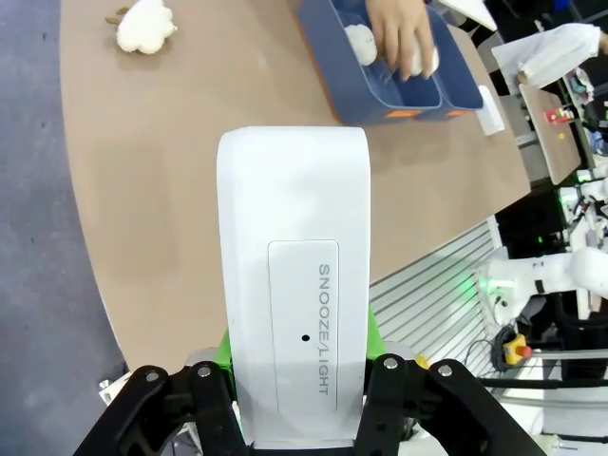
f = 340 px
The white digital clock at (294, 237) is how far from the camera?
About 3.9 in
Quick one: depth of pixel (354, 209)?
About 3.9 in
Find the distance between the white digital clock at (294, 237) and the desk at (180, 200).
About 12.8 in
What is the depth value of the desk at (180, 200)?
About 15.4 in
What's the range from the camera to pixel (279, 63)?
About 19.7 in
